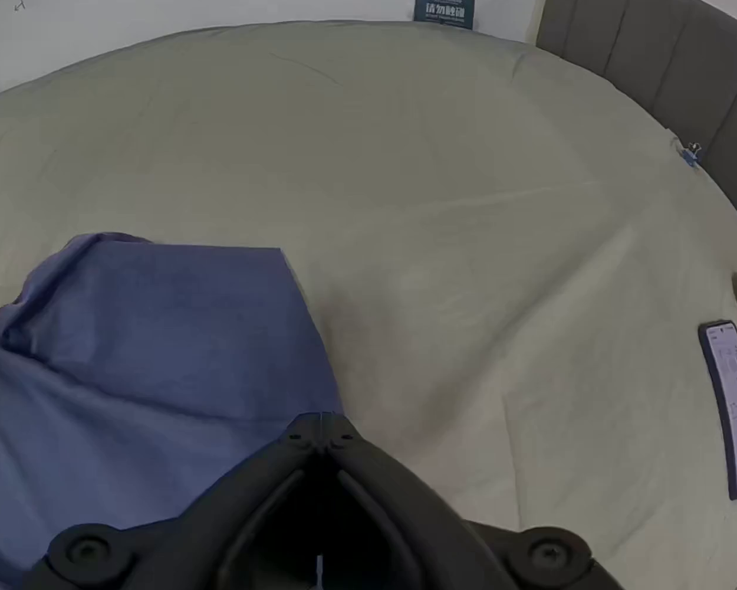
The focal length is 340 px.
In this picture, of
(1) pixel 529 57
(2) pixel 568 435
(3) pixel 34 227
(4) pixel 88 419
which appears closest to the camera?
(4) pixel 88 419

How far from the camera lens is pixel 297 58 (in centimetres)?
42.2

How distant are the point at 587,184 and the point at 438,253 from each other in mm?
201

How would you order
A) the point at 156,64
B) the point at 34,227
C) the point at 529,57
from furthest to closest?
the point at 529,57
the point at 156,64
the point at 34,227

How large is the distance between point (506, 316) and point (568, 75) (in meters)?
0.609

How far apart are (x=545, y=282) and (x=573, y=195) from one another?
12.0 centimetres

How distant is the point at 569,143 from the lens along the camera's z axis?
32.0 cm

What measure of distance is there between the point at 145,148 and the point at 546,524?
421 mm

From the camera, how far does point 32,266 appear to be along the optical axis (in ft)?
0.549

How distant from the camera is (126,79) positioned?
384 millimetres

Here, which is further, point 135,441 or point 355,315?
point 355,315

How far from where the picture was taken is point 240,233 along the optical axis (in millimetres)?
206

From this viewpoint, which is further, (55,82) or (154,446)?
(55,82)

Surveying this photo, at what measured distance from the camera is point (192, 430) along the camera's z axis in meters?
0.135

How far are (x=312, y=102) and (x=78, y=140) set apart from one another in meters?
0.291

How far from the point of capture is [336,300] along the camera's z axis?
18.7 centimetres

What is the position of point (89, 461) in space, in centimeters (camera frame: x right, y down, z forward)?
(-13.5, 8.8, 11.4)

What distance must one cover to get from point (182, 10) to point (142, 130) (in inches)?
26.39

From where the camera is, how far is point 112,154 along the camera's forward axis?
25.0 cm

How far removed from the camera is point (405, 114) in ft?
1.042

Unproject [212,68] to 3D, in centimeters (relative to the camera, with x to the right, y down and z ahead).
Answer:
(-23.0, -34.6, 39.4)

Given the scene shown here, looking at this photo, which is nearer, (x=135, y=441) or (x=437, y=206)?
(x=135, y=441)

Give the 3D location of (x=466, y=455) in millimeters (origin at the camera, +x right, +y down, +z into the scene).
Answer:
(49, 78, 149)
